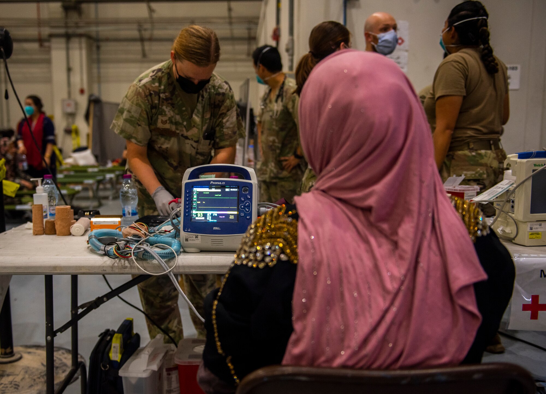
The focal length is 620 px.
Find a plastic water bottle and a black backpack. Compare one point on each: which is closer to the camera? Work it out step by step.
Plastic water bottle: pixel (128, 201), depth ≈ 239.8 cm
Black backpack: pixel (105, 362), depth ≈ 210.5 cm
Depths: 210.5 < 239.8
Answer: black backpack
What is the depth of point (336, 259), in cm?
134.0
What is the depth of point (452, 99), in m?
2.46
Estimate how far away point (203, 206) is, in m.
1.89
